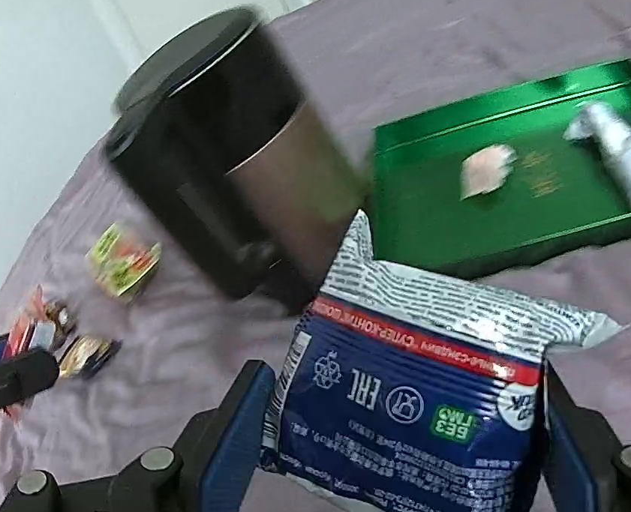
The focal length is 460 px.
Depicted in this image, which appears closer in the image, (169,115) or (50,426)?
(169,115)

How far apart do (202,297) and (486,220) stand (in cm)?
27.6

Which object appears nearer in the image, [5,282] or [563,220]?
[563,220]

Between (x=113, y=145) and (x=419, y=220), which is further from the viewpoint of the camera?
(x=419, y=220)

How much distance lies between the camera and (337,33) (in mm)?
829

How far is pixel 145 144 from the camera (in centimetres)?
24.7

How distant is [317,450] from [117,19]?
2.619 metres

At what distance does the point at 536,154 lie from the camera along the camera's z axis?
388 mm

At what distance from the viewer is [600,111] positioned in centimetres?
33.2

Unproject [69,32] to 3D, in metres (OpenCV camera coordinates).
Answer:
(-1.257, -1.059, 1.851)

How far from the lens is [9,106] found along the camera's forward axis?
1.493m

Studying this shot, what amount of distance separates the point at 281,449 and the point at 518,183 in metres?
0.347

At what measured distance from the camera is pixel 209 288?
456 millimetres

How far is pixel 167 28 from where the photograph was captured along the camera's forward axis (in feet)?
7.011

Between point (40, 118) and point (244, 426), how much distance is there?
6.680ft

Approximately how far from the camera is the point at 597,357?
22.7 cm

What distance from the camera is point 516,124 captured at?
16.85 inches

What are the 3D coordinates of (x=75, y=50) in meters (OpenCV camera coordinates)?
(-1.214, -0.969, 1.883)

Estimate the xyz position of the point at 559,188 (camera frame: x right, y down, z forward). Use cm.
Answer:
(20.3, -5.7, 34.8)

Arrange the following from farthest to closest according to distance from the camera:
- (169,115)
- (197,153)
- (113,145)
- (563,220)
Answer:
(563,220) → (197,153) → (169,115) → (113,145)

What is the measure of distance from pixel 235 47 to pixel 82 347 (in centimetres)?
36.1

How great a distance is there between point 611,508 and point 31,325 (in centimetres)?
20.7

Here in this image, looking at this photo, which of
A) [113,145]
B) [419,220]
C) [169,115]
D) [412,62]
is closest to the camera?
[113,145]
